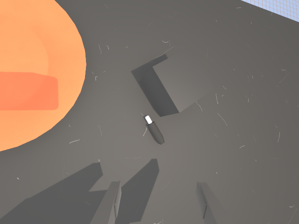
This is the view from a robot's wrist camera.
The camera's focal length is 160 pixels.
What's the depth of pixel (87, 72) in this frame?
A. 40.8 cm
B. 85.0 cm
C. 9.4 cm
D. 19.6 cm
D
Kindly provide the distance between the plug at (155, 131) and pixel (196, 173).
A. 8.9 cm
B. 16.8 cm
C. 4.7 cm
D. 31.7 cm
A
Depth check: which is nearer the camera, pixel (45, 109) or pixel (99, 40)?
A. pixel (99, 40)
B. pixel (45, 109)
B
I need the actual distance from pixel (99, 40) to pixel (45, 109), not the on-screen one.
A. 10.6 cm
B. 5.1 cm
A
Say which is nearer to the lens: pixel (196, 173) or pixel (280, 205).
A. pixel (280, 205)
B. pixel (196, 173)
B
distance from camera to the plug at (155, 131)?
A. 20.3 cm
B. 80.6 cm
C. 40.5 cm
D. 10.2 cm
A
